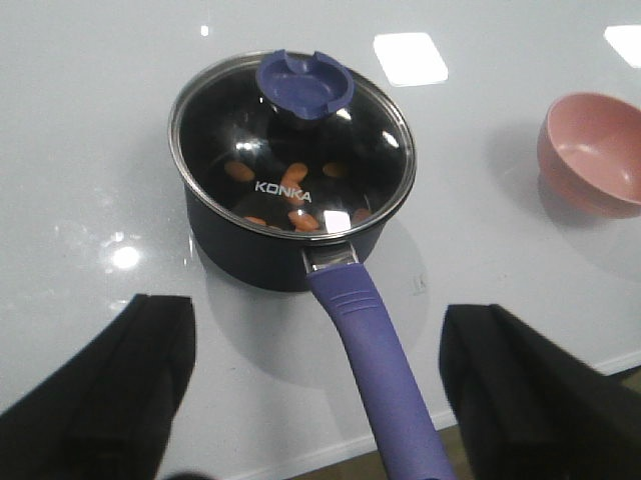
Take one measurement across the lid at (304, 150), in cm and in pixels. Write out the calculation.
Physical size ~ 17.0 cm
Edge pixels: (170, 128), (414, 169)
Size in the image = sqrt((414 - 170)**2 + (169 - 128)**2) = 247 px
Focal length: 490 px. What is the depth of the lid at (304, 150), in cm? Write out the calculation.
Depth = focal length * physical size / size in the image = 490 * 17.0 / 247 = 33.7 cm
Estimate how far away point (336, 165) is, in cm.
37.7
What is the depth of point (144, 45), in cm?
50.7
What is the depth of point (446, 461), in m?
0.223
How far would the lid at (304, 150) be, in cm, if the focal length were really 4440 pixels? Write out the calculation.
Depth = focal length * physical size / size in the image = 4440 * 17.0 / 247 = 305.6 cm
